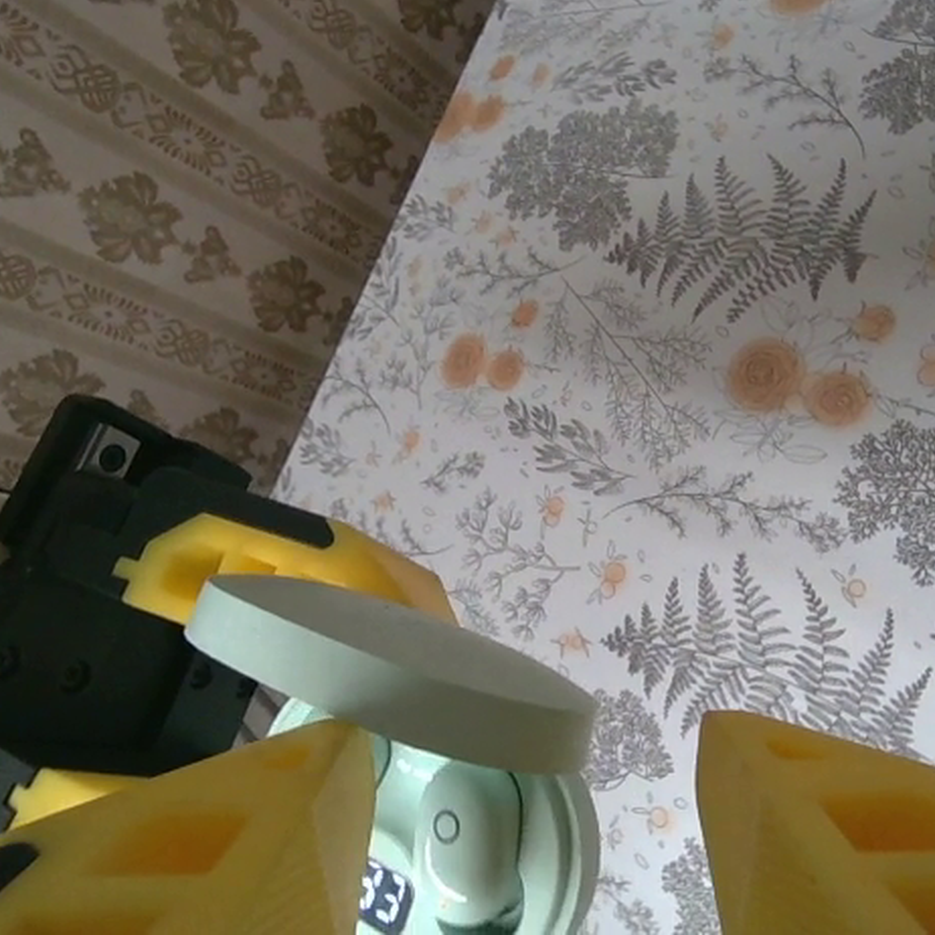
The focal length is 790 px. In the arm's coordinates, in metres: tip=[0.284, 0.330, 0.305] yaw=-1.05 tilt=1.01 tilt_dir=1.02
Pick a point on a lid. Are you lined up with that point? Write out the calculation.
Lid: at (389, 676)
Spot straight below the gripper: (536, 749)
Error right in the image ~ -0.009 m
Error up in the image ~ 0.007 m
Image right, in the arm's axes = (cos(yaw), sin(yaw)) = (cos(-1.05), sin(-1.05)) = (0.498, -0.867)
Image up, in the arm's axes = (-sin(yaw), cos(yaw)) = (0.867, 0.498)
Move = error right * image right + error up * image up = -0.009 * (0.498, -0.867) + 0.007 * (0.867, 0.498) = (0.002, 0.011) m
Goal = tip + move = (0.284, 0.330) + (0.002, 0.011) = (0.286, 0.341) m
Distance to move = sqrt(0.002**2 + 0.011**2) = 0.011 m
Lined up (within 0.02 m)? 0.011 < 0.02, so yes
